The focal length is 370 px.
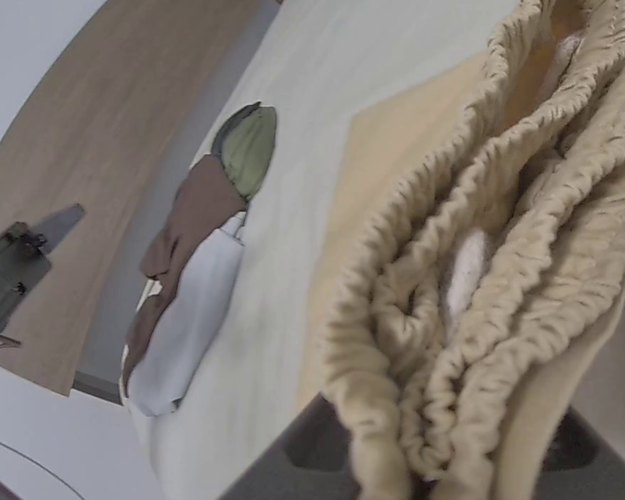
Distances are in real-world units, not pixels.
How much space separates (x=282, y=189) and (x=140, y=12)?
0.96m

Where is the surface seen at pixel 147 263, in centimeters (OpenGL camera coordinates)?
(-28.4, -3.2, -65.5)

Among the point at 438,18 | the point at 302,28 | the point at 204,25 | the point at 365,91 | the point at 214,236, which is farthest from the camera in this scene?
the point at 204,25

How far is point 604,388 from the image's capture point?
0.11 metres

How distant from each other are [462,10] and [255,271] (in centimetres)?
34.4

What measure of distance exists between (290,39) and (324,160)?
1.809ft

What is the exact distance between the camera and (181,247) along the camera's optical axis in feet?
1.82

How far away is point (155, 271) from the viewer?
25.34 inches

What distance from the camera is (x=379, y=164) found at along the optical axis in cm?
23.0

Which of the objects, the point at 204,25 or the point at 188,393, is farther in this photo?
the point at 204,25

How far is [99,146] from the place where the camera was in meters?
0.94

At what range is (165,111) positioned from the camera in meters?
1.02

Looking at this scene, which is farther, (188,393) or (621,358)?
(188,393)

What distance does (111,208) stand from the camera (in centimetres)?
95.0

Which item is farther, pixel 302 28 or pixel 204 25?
pixel 204 25

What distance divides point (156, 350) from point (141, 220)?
56.9cm

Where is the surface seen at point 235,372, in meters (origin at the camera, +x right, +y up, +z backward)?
(-0.078, -0.121, -0.382)

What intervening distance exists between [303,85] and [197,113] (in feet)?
2.16

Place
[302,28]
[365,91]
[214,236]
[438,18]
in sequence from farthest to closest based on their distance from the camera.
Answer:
[302,28] > [214,236] > [365,91] > [438,18]

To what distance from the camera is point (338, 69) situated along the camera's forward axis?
1.459ft

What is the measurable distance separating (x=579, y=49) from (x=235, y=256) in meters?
0.44

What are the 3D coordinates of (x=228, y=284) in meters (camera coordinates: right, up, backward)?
(-0.102, -0.043, -0.471)

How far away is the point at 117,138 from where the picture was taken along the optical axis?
0.96 m
